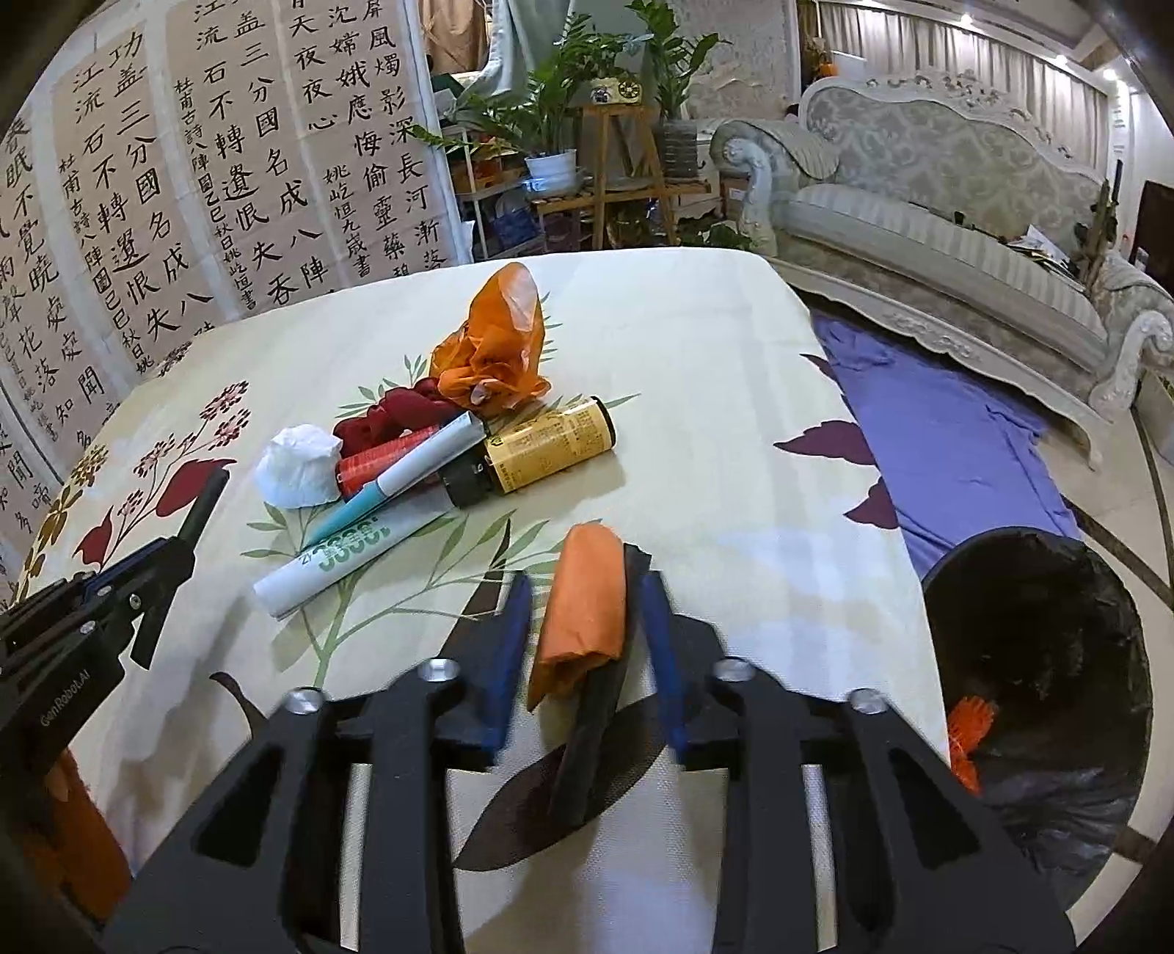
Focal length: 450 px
Hooking the red bottle near (381, 461) and towing it rightward across the picture would take it which way, toward the centre or away from the centre?
toward the centre
Would the left-right distance between the orange wrapper and the white tissue wad start shrinking if the orange wrapper rolled toward the left of the picture?
yes
If you slide a sheet of paper up over the printed photo from its bottom edge, which of the yellow bottle near (545, 443) or the orange wrapper gets hidden first?
the orange wrapper
In a horizontally mirrored copy of this shot, the white tissue wad sits on which side of the yellow bottle near (545, 443), left or right?
right
To wedge a folded napkin into the gap between the yellow bottle near (545, 443) and the toothpaste tube, which side of the yellow bottle near (545, 443) should it go against, from the camera's view: right or left?
left
Which way should the toothpaste tube slide to get closer to the centre of the photo, right or left?
right
